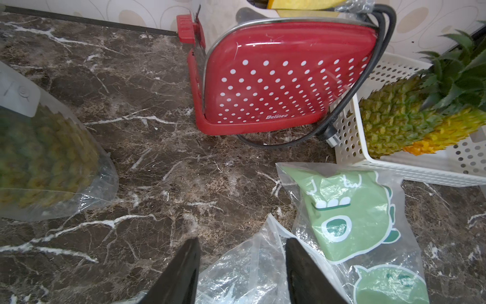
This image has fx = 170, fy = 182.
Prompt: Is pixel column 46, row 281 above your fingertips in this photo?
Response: No.

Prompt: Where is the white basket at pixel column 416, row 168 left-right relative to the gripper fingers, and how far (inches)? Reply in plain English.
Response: To be in line with the white basket, the fingertips should slide 11.7in to the right.

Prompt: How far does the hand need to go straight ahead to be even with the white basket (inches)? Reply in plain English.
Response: In the gripper's forward direction, the gap from the tips to the white basket measures 7.2in.

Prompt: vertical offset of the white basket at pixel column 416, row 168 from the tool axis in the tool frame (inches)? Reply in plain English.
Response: The TCP, moving up or down in the end effector's frame to center on the white basket at pixel column 416, row 168, needs to go 2.6in down.

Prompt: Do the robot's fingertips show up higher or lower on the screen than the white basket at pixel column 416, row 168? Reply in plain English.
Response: The robot's fingertips are lower in the photo.

